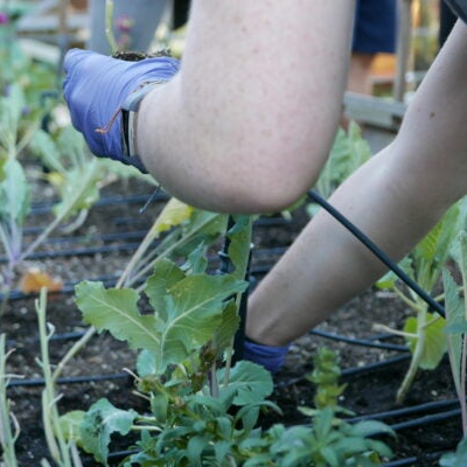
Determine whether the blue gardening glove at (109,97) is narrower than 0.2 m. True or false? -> true
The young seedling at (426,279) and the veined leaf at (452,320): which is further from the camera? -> the young seedling
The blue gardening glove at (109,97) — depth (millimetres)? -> 1525 mm
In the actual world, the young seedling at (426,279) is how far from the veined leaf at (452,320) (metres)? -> 0.387 m
